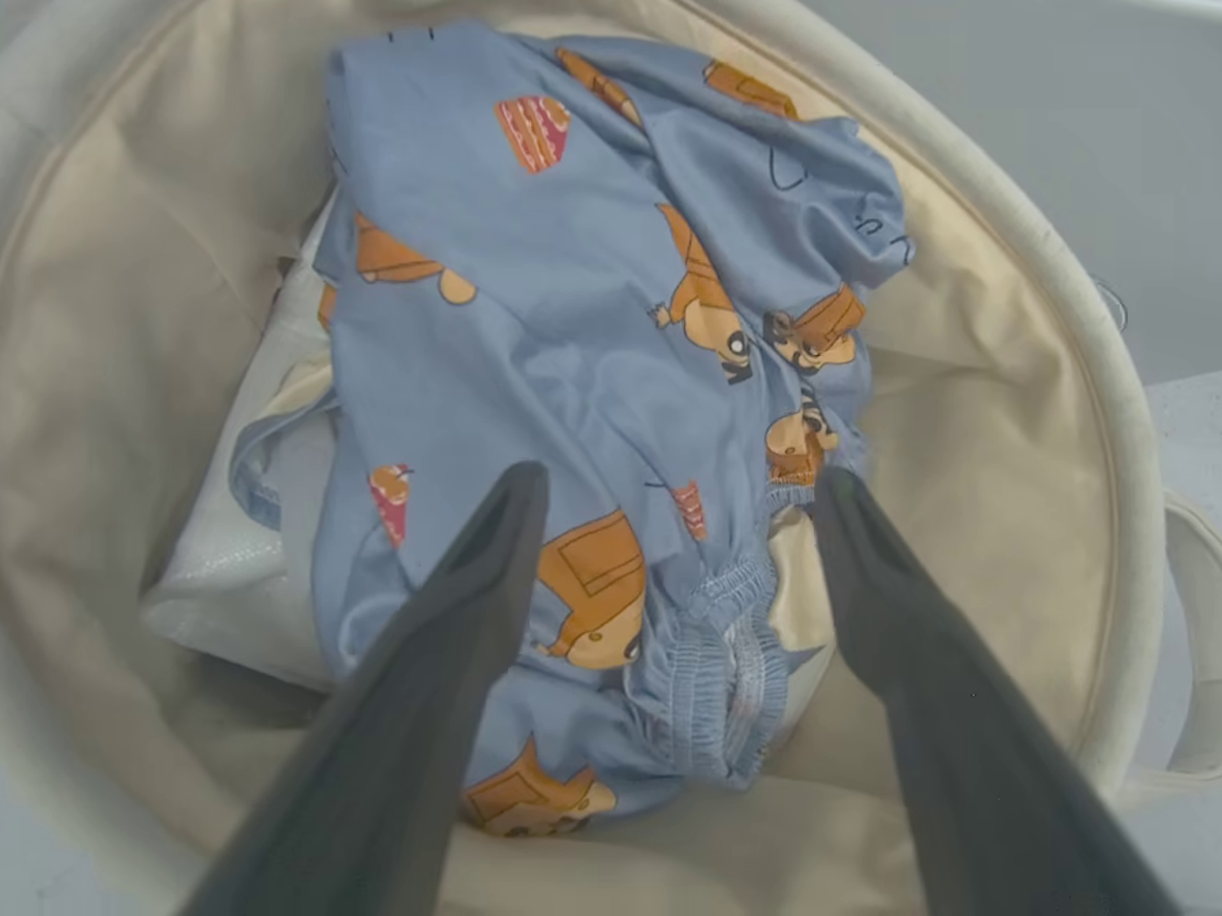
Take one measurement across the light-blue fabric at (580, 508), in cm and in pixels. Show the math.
Physical size ≈ 20.4 cm
Endpoints: (551, 776), (632, 40)
Size in pixels = √((632 − 551)² + (776 − 40)²) = 740 px
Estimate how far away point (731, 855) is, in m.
0.191
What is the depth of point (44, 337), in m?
0.137
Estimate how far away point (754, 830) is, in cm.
20.2
